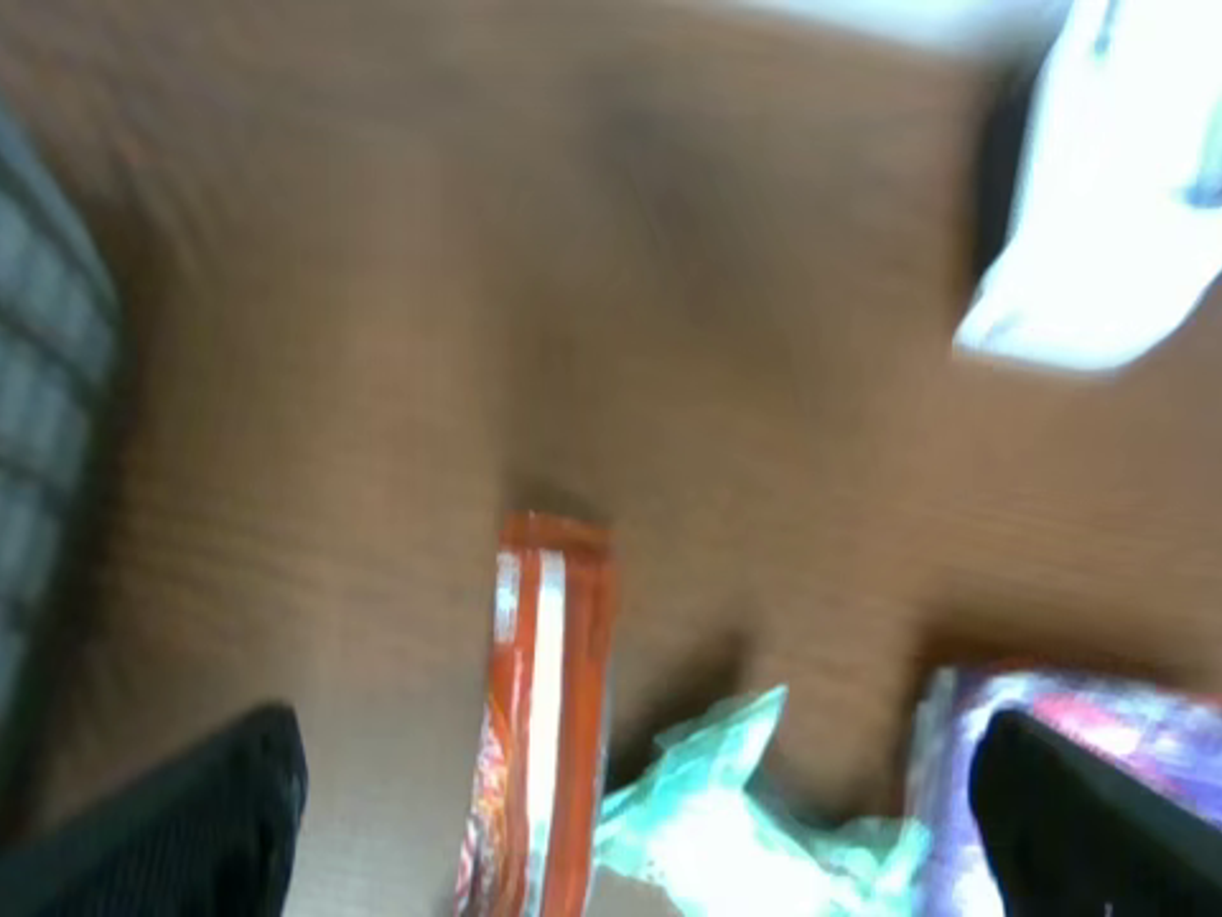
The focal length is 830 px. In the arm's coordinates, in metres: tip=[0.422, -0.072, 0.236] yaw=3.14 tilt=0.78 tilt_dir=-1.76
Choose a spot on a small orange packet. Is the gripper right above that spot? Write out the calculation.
Small orange packet: at (538, 773)
Spot straight below the gripper: (520, 733)
Gap right in the picture ≈ 0.007 m
Gap up in the picture ≈ -0.012 m
Picture right, in the arm's axes = (cos(yaw), sin(yaw)) = (cos(3.14), sin(3.14)) = (-1.000, 0.002)
Picture up, in the arm's axes = (-sin(yaw), cos(yaw)) = (-0.002, -1.000)
Move = gap right × picture right + gap up × picture up = 0.007 × (-1.000, 0.002) + (-0.012) × (-0.002, -1.000) = (-0.007, 0.012) m
New position = tip + move = (0.422, -0.072) + (-0.007, 0.012) = (0.415, -0.060) m
Distance to move = √((-0.007)² + 0.012²) = 0.014 m
Lined up (within 0.02 m)? 0.014 < 0.02, so yes
